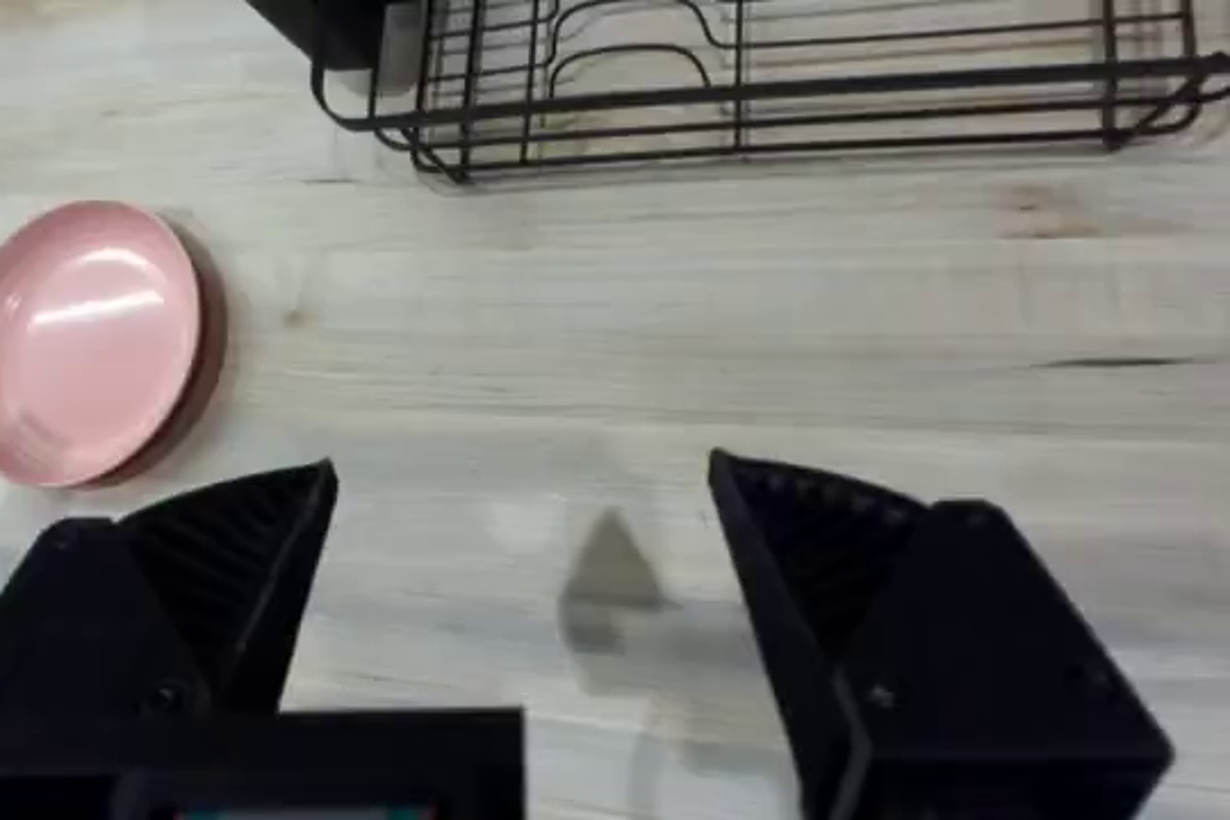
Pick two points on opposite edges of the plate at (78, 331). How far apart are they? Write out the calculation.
Actual span ≈ 17.5 cm
Opposite edges: (23, 481), (128, 206)
Span in the image = √((128 - 23)² + (481 - 206)²) = 294 px
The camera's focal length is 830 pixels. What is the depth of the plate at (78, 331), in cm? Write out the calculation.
Depth = focal length · actual span / span in the image = 830 · 17.5 / 294 = 49.4 cm
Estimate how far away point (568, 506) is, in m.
0.42
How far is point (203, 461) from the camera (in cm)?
47.6
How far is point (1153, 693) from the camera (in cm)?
33.8
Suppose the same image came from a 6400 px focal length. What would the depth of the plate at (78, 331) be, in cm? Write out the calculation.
Depth = focal length · actual span / span in the image = 6400 · 17.5 / 294 = 381.0 cm
